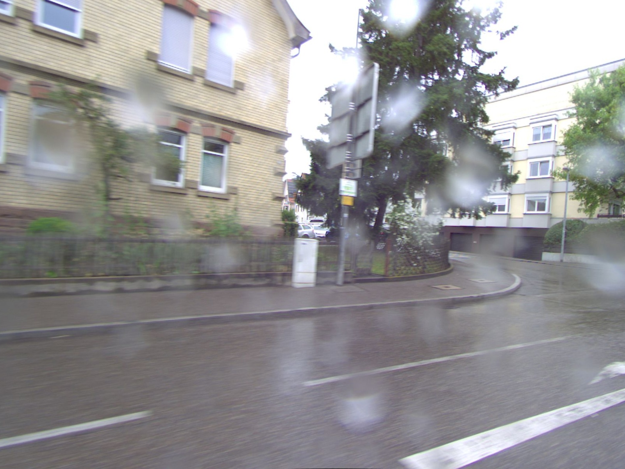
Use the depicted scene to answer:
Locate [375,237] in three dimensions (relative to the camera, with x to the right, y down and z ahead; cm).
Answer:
(336, 14, 2006)

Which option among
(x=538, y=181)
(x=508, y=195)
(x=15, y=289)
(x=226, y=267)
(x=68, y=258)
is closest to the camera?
(x=15, y=289)

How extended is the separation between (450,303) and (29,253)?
26.5ft

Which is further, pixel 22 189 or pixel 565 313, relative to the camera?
pixel 22 189

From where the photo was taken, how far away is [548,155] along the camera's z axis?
94.6ft

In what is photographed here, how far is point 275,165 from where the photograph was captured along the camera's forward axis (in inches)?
491

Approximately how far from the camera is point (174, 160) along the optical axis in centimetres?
918

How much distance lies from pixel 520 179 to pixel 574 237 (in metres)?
12.0

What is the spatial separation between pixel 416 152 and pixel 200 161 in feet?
25.2

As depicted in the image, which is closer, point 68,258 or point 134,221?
point 68,258

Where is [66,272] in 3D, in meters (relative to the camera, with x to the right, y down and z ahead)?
(-4.48, 0.67, 7.38)

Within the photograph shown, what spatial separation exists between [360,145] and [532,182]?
26.5 metres

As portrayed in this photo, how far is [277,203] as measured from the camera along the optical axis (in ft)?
41.4

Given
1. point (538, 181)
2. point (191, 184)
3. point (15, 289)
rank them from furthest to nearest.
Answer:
point (538, 181) → point (191, 184) → point (15, 289)

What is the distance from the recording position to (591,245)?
64.3 ft

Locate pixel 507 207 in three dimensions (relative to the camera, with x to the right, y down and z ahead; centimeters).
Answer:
(1673, -220, 3189)

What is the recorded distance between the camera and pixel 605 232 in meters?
19.2

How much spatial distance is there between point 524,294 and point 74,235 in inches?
393

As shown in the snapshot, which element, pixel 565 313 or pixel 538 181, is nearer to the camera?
pixel 565 313

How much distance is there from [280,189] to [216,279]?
4957 mm

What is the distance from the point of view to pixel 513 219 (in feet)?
103

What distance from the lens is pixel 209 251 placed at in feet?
27.6

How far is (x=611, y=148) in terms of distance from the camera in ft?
65.7
